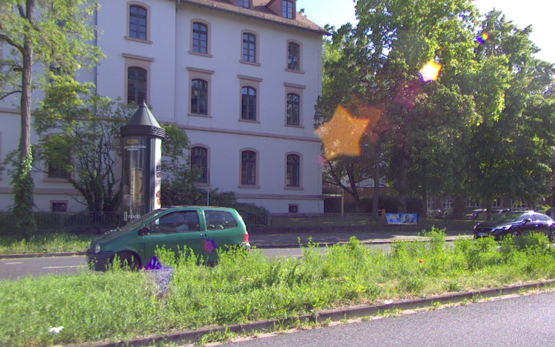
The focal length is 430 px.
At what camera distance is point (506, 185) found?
102 feet

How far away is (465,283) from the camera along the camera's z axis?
23.0ft

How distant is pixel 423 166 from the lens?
37301mm

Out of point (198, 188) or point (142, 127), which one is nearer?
point (142, 127)

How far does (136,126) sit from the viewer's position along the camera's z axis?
1605 cm

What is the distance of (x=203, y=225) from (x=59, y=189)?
56.2 ft

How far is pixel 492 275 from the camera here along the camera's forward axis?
759 cm

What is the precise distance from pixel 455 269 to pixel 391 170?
27176 millimetres

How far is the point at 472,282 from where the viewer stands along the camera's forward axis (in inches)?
279

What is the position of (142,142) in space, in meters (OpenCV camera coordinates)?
(-5.12, -1.11, 16.17)

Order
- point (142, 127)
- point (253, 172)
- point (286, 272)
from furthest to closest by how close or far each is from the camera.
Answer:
point (253, 172) > point (142, 127) > point (286, 272)

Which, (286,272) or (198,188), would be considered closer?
(286,272)

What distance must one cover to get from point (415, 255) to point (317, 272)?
7.77 ft

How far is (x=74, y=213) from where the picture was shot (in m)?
20.5

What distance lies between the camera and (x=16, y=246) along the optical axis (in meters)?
13.5

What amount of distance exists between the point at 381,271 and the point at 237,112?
73.7 ft

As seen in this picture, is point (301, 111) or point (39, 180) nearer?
point (39, 180)

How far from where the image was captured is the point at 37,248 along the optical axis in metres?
13.7

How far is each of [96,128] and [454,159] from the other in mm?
23377

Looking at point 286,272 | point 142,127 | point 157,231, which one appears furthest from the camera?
point 142,127

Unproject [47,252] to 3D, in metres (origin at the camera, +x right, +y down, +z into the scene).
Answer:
(-7.53, 2.48, 13.73)

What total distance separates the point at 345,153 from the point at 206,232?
69.3 feet

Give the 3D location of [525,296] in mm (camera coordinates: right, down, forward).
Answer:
(3951, 1884, 6868)
